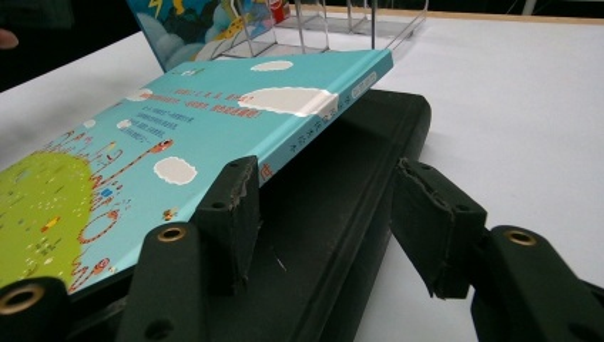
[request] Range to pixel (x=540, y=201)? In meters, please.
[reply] 0.175
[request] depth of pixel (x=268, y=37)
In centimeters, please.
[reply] 38.2
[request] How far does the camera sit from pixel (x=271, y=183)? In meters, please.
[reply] 0.167
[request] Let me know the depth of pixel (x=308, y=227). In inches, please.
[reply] 5.6
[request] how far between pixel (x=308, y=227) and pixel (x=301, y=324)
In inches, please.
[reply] 1.7
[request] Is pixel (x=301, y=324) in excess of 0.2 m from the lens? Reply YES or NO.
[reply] NO
